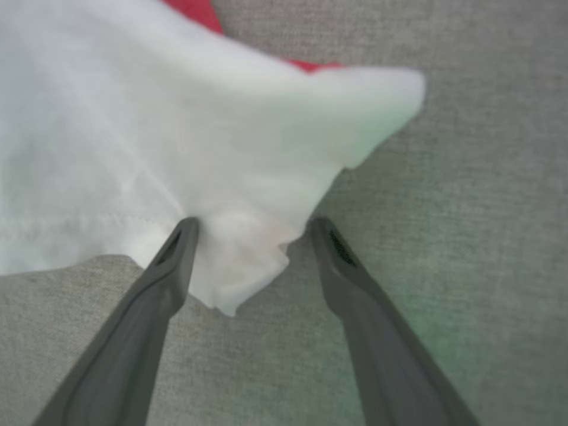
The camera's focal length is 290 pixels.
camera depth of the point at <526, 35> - 86 millimetres
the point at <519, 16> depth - 86 millimetres
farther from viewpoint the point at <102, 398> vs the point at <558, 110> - the point at <558, 110>
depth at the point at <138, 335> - 62 millimetres
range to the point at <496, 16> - 86 millimetres
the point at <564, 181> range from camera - 88 millimetres
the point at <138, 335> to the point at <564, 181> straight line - 121 millimetres
